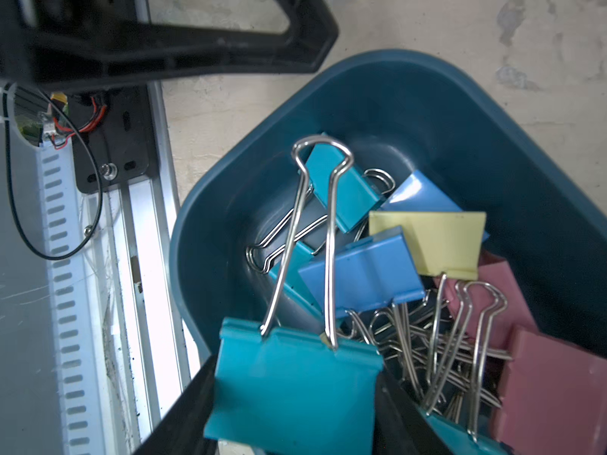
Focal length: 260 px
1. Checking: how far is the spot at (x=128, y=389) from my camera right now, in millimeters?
195 millimeters
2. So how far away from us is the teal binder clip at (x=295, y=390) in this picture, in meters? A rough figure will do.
0.08 meters
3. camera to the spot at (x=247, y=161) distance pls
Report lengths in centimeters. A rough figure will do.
13 centimeters
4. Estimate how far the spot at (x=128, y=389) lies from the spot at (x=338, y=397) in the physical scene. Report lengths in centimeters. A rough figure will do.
20 centimeters
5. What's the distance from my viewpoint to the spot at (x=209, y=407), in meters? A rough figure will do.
0.08 meters
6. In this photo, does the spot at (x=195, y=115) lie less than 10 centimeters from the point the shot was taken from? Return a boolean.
False
